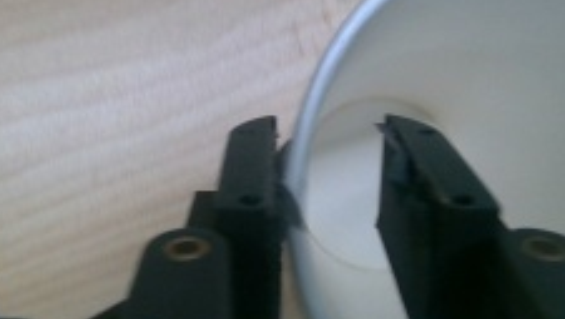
- Guess how far point (124, 101) is from the lens. Measure in m.
- About 0.190 m
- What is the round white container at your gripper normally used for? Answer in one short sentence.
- It is normally used to hold drinks or food.
- For my depth test, please say which of the cup near (556, 197) and point (508, 3) is the farther object.
- The cup near (556, 197)
- Pick the farther one: point (207, 282) or point (28, 61).
- Point (28, 61)
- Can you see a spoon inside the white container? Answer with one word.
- No
- How much distance lies between point (508, 3) and the cup near (556, 197), point to point? Measure in m.
- About 0.077 m
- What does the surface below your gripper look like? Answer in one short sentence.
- It is a light, wood-grained surface.
